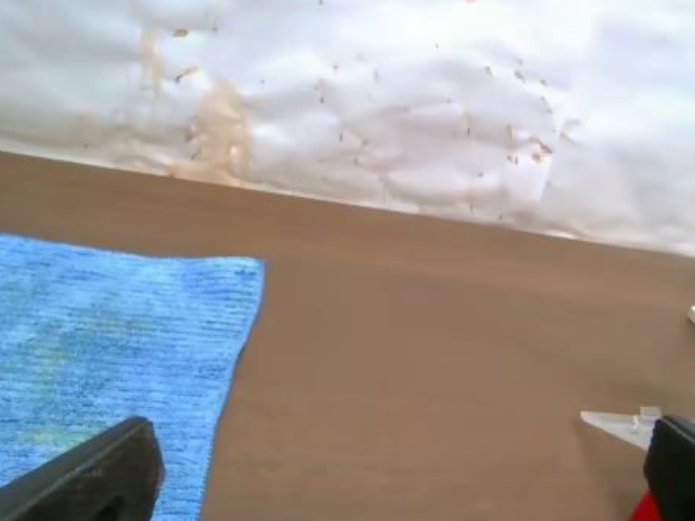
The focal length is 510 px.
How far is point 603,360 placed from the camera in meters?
0.420

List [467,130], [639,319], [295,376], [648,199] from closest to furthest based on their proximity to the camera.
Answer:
[295,376] < [639,319] < [467,130] < [648,199]

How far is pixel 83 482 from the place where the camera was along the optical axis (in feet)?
0.271

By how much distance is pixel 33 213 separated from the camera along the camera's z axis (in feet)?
1.593

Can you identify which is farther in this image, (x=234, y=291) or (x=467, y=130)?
(x=467, y=130)

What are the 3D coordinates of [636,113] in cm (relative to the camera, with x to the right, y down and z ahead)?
(34.3, -17.5, 57.3)

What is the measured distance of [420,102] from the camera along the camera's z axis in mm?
569

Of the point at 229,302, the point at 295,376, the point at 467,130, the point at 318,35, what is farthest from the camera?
the point at 467,130

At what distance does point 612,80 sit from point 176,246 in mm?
506

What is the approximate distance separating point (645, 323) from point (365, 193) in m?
0.339

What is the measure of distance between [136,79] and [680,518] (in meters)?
0.604

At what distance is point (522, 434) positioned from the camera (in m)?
0.335

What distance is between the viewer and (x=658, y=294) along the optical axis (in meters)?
0.539

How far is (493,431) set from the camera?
13.11 inches

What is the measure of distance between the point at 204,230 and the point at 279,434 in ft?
0.843

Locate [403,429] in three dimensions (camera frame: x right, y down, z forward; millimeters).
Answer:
(36, 109, 324)

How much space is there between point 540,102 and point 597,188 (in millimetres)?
138

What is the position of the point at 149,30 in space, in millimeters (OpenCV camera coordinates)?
(-202, -236, 537)

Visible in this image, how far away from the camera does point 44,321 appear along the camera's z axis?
0.362 metres

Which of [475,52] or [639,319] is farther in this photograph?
[475,52]

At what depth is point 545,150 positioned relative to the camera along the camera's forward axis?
1.947 ft

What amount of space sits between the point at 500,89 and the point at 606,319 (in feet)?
0.912

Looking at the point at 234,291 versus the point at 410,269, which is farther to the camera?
the point at 410,269
